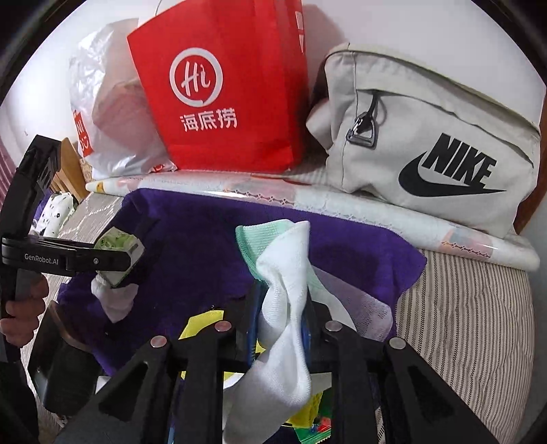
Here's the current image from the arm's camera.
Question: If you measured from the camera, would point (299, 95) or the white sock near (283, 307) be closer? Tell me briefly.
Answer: The nearer one is the white sock near (283, 307).

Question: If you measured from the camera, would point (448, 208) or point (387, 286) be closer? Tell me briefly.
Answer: The nearer one is point (387, 286).

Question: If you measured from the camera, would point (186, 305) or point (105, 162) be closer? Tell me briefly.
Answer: The nearer one is point (186, 305).

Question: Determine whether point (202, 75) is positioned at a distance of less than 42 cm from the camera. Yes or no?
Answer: yes

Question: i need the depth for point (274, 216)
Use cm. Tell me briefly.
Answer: It's 20.1 cm away.

